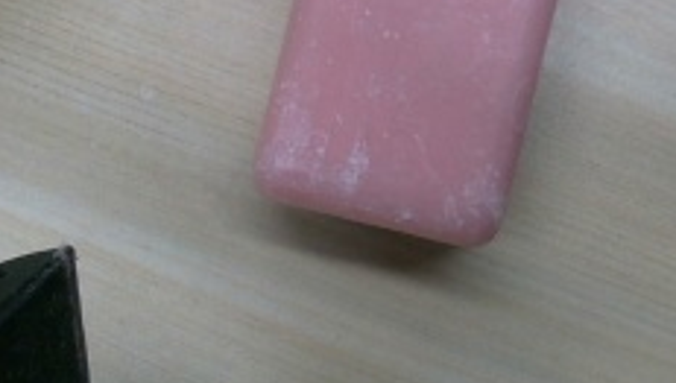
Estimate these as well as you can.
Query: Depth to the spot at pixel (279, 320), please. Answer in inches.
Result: 6.1 in
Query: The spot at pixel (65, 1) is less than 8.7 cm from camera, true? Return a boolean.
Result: false
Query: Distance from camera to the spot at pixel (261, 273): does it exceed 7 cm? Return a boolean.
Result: true
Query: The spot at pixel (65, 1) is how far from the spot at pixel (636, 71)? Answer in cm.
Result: 14.0 cm
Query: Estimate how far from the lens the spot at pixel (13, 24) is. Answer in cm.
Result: 15.8 cm
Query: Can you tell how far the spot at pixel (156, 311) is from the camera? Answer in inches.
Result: 6.2 in
